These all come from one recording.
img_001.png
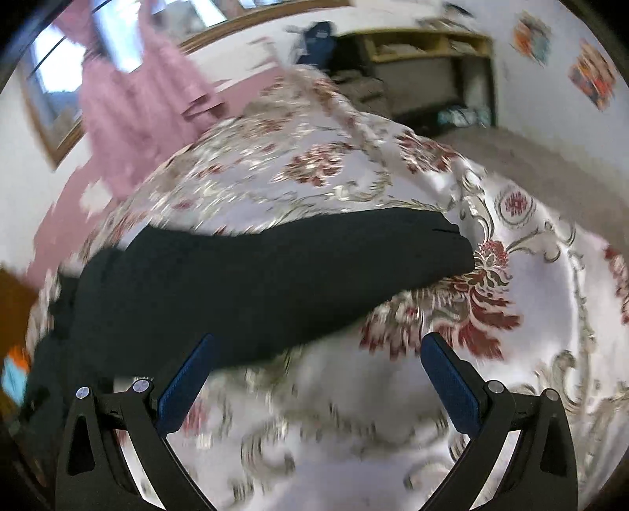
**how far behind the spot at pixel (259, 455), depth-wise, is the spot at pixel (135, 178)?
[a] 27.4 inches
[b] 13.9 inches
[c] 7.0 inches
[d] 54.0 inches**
a

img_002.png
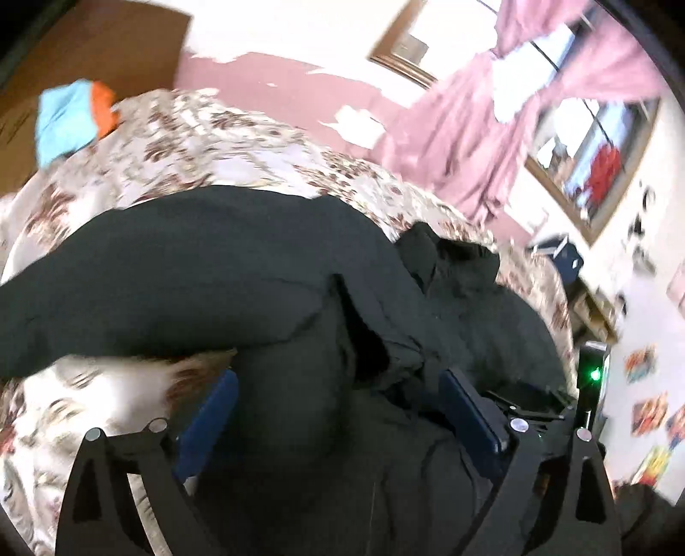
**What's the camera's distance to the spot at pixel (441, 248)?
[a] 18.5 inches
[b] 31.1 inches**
a

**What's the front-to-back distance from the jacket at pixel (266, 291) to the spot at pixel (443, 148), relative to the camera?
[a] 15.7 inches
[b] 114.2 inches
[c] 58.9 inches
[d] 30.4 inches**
d

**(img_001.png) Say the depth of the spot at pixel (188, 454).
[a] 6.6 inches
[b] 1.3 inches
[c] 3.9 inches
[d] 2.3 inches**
a

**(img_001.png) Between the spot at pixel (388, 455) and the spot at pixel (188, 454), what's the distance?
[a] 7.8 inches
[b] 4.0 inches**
a

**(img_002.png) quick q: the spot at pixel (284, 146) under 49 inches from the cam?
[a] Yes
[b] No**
a

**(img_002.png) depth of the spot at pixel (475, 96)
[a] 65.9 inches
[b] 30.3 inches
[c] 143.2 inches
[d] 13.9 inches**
b

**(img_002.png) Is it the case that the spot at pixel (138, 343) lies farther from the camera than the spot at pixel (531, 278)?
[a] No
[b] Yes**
a

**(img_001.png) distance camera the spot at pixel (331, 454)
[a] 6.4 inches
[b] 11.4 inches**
a

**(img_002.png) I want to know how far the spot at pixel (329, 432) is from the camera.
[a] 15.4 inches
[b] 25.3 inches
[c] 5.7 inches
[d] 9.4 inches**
c

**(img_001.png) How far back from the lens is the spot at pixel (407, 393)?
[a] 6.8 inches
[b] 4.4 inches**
a

